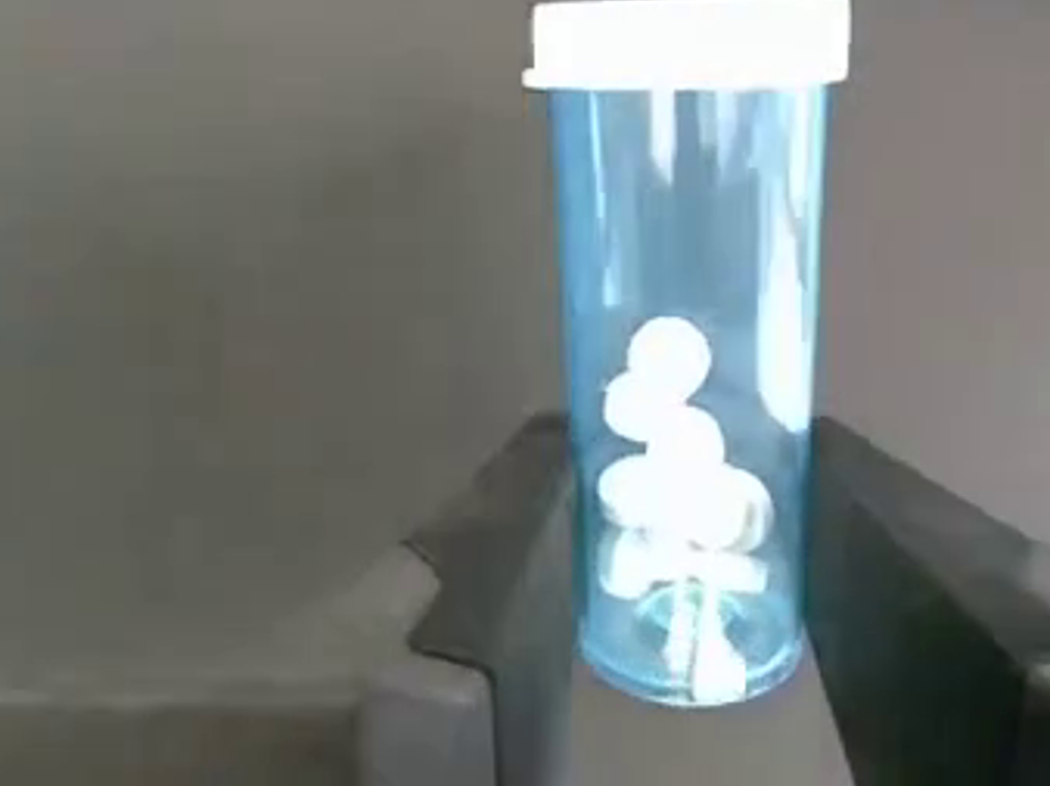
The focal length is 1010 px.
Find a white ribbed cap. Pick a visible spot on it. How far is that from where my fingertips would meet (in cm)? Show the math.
Where the fingertips would meet: at (673, 466), depth ≈ 11.0 cm
White ribbed cap: at (666, 41), depth ≈ 7.8 cm
Ahead = object depth − fingertip depth = 7.8 − 11.0 = -3.2 cm
Right of the fingertips ≈ -0.3 cm
Down from the fingertips ≈ -3.8 cm
Straight-line distance = √(ahead² + right² + down²) = √((-3.2)² + (-0.3)² + (-3.8)²) = 5.0 cm
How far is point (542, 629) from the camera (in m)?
0.077
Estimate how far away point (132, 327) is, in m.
0.118
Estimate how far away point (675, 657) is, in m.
0.091
